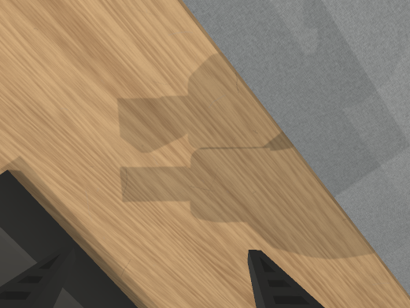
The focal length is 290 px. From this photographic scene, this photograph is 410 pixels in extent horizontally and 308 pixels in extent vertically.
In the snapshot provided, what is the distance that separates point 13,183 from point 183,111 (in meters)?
0.114

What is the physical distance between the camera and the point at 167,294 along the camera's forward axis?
0.218 meters

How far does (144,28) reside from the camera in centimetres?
14.9

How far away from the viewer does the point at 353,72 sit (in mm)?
1042

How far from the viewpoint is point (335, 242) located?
0.210 m

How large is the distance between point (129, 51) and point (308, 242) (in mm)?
174

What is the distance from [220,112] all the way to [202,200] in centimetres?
6.1

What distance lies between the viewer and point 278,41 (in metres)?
0.983

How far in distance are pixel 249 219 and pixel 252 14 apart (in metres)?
0.914

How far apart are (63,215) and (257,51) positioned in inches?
36.91

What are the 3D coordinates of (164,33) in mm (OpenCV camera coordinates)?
(-22, -64, 151)

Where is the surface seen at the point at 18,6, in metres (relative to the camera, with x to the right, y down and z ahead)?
(-0.096, -0.076, 0.140)

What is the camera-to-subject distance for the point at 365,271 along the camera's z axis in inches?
8.72

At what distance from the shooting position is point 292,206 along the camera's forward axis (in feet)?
0.644

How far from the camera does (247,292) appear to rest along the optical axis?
0.222m

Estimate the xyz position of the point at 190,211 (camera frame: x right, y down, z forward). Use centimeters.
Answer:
(-1.0, 3.8, 19.2)

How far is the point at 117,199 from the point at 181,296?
0.094 meters

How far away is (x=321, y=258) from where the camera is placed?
0.703ft
